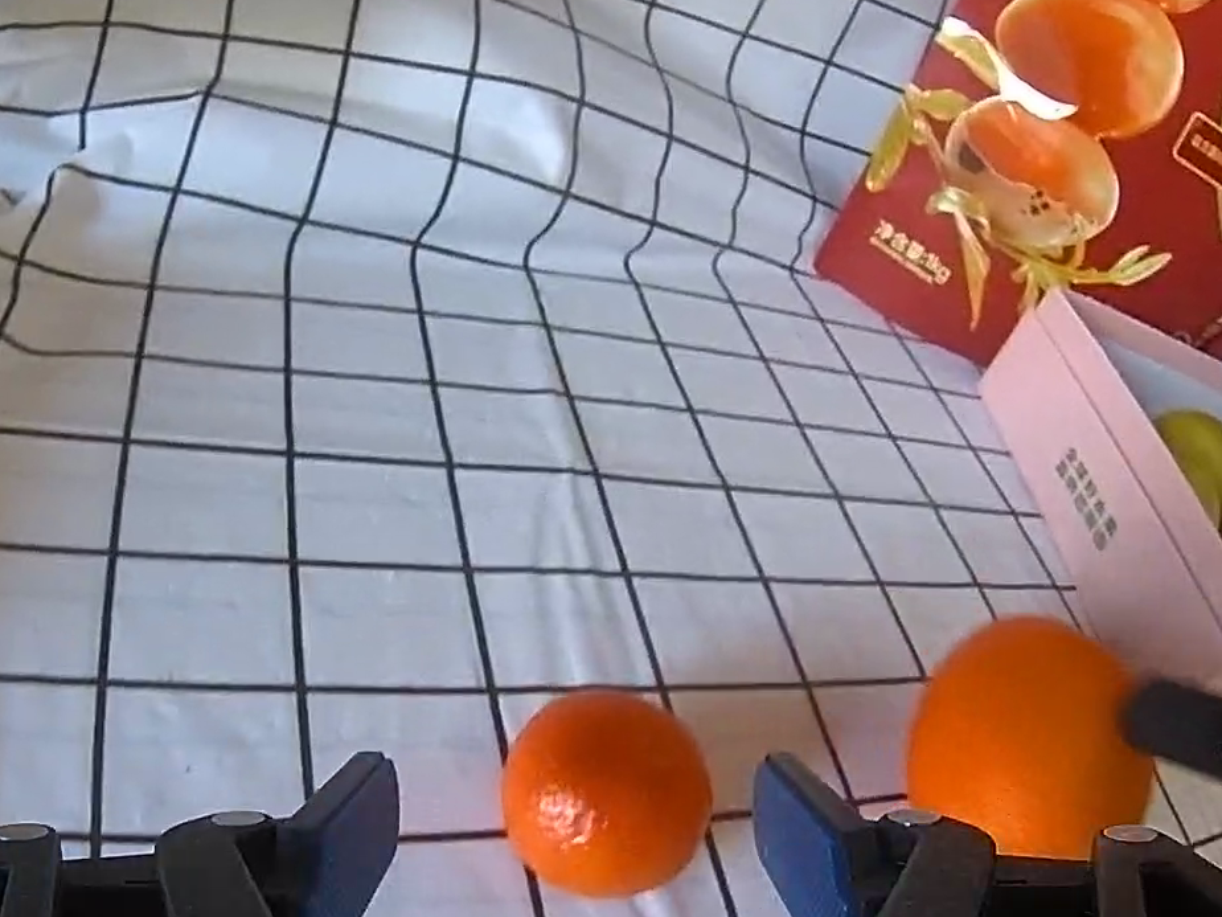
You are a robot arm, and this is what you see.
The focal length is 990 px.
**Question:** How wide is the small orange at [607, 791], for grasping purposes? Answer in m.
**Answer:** About 0.05 meters.

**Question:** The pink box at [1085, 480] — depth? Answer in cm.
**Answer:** Around 36 centimeters.

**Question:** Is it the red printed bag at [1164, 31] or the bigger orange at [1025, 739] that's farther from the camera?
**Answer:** the red printed bag

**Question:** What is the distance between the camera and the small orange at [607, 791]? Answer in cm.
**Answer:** Approximately 19 centimeters.

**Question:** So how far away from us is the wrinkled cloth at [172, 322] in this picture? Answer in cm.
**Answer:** Roughly 29 centimeters from the viewpoint.

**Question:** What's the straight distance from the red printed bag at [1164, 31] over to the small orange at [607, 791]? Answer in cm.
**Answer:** About 39 centimeters.

